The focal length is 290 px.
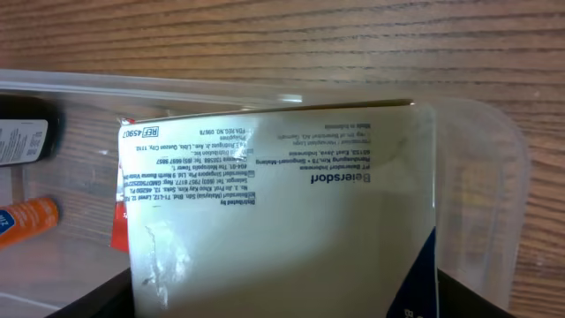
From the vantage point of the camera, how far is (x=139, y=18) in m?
0.201

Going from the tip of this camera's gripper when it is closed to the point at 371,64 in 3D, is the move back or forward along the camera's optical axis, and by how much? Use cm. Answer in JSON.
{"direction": "forward", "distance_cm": 7.7}

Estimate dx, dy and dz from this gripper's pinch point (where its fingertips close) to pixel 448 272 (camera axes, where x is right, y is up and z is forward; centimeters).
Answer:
(10.6, -3.7, 8.4)

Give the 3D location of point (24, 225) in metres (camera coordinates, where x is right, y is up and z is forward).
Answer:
(-0.190, -0.050, 0.211)

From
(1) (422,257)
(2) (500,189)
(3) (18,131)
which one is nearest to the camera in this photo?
(1) (422,257)

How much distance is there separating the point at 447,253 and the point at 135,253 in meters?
0.180

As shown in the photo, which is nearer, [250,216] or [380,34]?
[250,216]

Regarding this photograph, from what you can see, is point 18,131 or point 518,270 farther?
point 18,131

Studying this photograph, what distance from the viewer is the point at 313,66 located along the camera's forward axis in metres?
0.179

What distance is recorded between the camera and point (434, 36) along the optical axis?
0.163 meters

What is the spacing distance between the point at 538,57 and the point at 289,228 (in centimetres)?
17.8

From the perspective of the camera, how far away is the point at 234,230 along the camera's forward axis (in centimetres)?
6.6

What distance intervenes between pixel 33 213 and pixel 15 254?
0.075 metres

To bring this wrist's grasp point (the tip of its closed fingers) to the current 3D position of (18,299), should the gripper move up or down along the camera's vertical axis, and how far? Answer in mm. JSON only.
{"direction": "down", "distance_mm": 94}

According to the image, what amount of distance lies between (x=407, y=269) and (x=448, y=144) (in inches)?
5.16

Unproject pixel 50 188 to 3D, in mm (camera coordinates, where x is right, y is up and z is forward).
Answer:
(-191, -26, 236)

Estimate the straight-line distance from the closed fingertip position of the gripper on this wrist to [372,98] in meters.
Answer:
0.121

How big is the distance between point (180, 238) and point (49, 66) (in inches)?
9.36

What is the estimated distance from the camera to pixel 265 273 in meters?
0.066

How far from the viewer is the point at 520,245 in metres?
0.167

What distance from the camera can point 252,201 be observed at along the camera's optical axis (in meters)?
0.066

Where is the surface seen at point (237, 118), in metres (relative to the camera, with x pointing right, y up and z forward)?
(-0.010, 0.009, 0.066)

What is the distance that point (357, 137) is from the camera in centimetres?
6.3

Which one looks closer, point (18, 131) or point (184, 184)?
point (184, 184)

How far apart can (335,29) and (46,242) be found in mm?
289

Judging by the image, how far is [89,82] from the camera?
8.47 inches

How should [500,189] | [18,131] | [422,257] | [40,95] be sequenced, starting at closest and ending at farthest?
1. [422,257]
2. [500,189]
3. [18,131]
4. [40,95]
